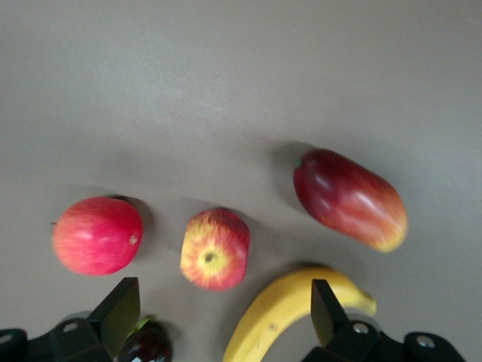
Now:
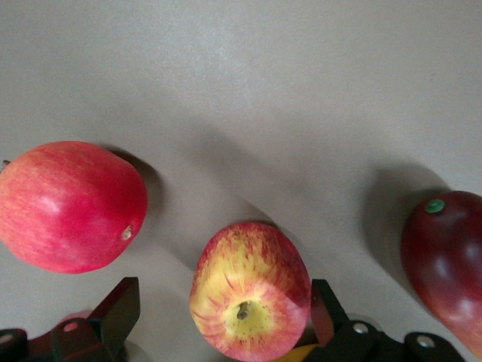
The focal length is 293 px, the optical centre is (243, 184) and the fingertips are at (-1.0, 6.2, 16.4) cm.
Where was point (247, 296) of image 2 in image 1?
[206, 248]
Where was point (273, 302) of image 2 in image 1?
[221, 245]
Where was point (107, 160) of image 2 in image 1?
[110, 202]
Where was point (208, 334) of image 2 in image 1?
[194, 279]
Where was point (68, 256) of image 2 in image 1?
[103, 261]
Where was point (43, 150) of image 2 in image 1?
[73, 207]
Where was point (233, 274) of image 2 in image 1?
[194, 237]
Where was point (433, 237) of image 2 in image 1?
[303, 181]
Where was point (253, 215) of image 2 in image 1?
[209, 206]
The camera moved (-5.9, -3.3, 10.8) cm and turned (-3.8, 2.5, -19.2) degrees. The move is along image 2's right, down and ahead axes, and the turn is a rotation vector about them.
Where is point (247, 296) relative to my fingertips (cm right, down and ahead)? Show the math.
Same point in image 1: (206, 248)
Lens distortion: small
Without the rotation = (206, 248) rotated by (3.8, -2.5, 19.2) degrees = (178, 211)
Parallax in y = 211 - 296 = -85 px
Pixels from centre = 211 - 184 = 27 px
Depth = (focal length × move down - pixels from centre × move ahead) / parallax = (293 × (-3.3) - 27 × 10.8) / (-85) = (-966.9 - 291.6) / (-85) = -1258.5 / (-85) = 14.8 cm
Right of the camera = (x - centre x) × depth / focal length = (247 - 243) × 14.8 / 293 = 0.2 cm
Down from the camera = (y - centre y) × depth / focal length = (296 - 184) × 14.8 / 293 = 5.7 cm
From the fingertips = (right, down, depth) - fingertips = (0.2, 5.7, 14.8) - (-1.0, 6.2, 16.4) = (1.2, -0.5, -1.6) cm
If I closed now, would that point be between the fingertips? yes
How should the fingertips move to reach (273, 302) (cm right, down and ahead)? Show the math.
Same point in image 1: (221, 245)
Lens distortion: small
Without the rotation = (221, 245) rotated by (3.8, -2.5, 19.2) degrees = (193, 213)
Parallax in y = 213 - 302 = -89 px
Pixels from centre = 213 - 184 = 29 px
Depth = (focal length × move down - pixels from centre × move ahead) / parallax = (293 × (-3.3) - 29 × 10.8) / (-89) = (-966.9 - 313.2) / (-89) = -1280.1 / (-89) = 14.4 cm
Right of the camera = (x - centre x) × depth / focal length = (273 - 243) × 14.4 / 293 = 1.5 cm
Down from the camera = (y - centre y) × depth / focal length = (302 - 184) × 14.4 / 293 = 5.8 cm
From the fingertips = (right, down, depth) - fingertips = (1.5, 5.8, 14.4) - (-1.0, 6.2, 16.4) = (2.5, -0.4, -2.0) cm
If I closed now, would that point be between the fingertips? maybe
